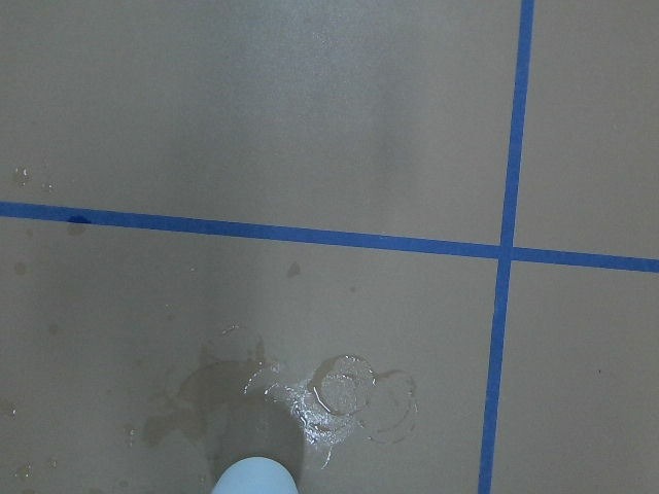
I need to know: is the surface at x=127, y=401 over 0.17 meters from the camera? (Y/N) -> Y
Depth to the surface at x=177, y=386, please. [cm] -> 33.1
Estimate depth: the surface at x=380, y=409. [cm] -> 34.5
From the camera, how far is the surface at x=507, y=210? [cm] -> 35.1
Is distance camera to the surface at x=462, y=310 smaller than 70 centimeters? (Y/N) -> Y
